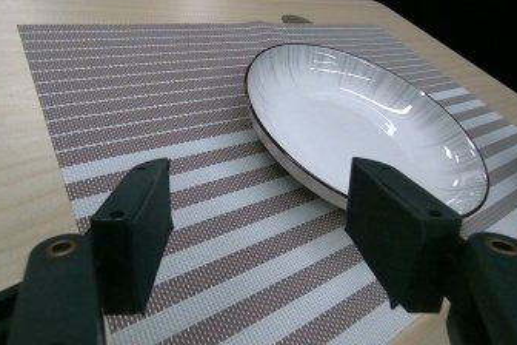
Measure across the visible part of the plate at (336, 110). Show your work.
Actual span ≈ 17.1 cm
Edge pixels: (247, 69), (478, 207)
Span in pixels = sqrt((478 - 247)^2 + (207 - 69)^2) = 269 px
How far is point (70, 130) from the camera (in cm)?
20.0
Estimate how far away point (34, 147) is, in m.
0.184
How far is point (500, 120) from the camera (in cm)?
37.1
